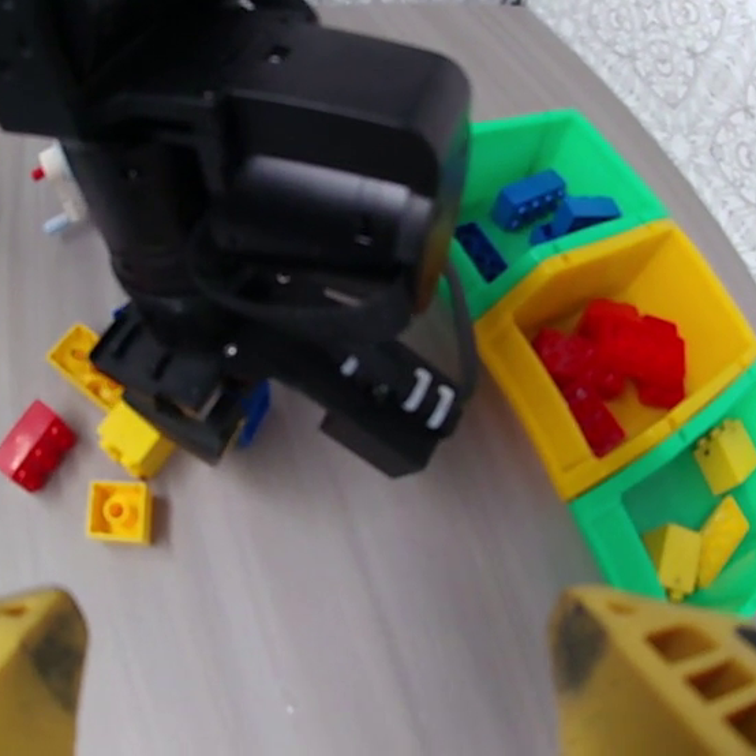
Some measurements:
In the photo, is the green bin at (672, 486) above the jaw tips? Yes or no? Yes.
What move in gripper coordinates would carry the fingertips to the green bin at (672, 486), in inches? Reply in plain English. It's 9.3 inches right, 5.9 inches down and 7.5 inches forward.
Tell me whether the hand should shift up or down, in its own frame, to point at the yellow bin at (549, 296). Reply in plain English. Move the gripper down.
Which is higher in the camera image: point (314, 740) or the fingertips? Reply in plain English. The fingertips are higher in the camera image.
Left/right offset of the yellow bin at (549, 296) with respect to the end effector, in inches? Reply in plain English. Close to 5.4 inches right.
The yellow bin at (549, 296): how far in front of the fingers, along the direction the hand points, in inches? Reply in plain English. Roughly 10.0 inches.
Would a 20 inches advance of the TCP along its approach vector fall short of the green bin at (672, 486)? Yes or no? No
